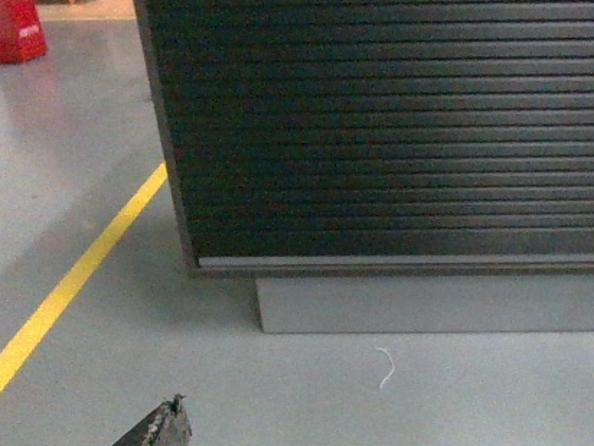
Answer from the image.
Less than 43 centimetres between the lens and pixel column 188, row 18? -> Nope.
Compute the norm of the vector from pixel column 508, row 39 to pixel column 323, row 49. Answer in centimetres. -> Roughly 23.6 centimetres.
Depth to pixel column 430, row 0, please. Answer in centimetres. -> Roughly 72.6 centimetres.
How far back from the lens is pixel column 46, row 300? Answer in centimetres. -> Roughly 117.2 centimetres.
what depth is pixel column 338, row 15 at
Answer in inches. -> Roughly 29.5 inches.
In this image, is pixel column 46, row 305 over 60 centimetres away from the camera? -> Yep.
